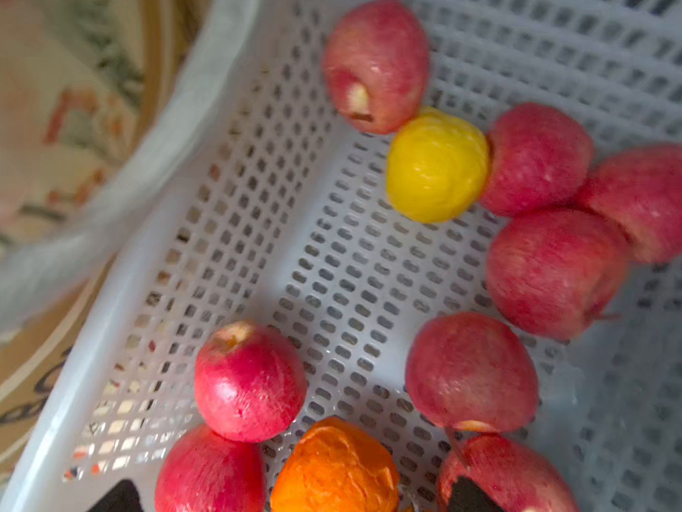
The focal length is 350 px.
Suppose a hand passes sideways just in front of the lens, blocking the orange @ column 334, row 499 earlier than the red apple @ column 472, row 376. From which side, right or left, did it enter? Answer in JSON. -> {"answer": "left"}
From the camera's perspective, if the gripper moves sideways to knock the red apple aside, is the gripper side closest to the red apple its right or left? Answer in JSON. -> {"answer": "right"}
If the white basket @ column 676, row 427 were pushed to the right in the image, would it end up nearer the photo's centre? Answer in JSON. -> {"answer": "no"}
